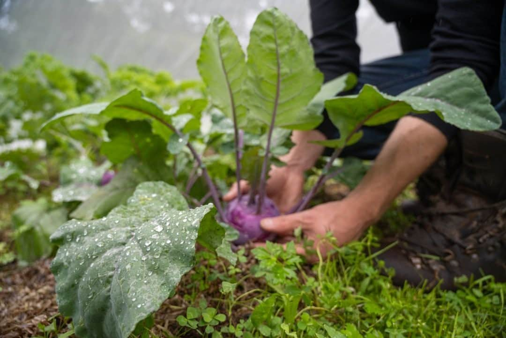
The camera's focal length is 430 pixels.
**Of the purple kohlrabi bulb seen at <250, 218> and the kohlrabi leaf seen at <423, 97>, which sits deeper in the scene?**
The purple kohlrabi bulb

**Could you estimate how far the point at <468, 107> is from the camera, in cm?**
51.9 cm

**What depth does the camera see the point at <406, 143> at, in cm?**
64.8 cm

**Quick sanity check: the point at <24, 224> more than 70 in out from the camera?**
No

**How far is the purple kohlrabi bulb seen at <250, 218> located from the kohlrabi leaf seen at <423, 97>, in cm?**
28.8 cm

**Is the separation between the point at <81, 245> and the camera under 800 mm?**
Yes

